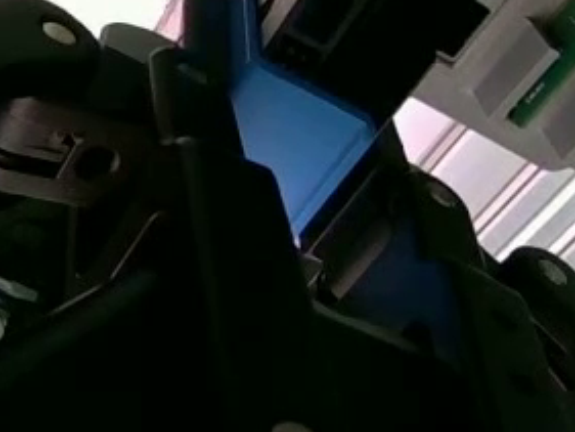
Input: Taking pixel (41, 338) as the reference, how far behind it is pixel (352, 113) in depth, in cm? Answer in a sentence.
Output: It's 5.6cm deeper.
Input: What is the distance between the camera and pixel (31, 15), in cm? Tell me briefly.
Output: 10.5cm from the camera.
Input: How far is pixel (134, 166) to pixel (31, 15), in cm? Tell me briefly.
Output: Somewhere around 2.5cm.
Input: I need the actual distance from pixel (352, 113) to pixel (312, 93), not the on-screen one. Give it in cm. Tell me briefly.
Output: Best guess: 0.8cm.
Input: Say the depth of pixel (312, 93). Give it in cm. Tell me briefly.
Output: About 12.6cm from the camera.
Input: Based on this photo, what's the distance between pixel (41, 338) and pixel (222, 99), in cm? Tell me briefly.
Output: Somewhere around 5.1cm.
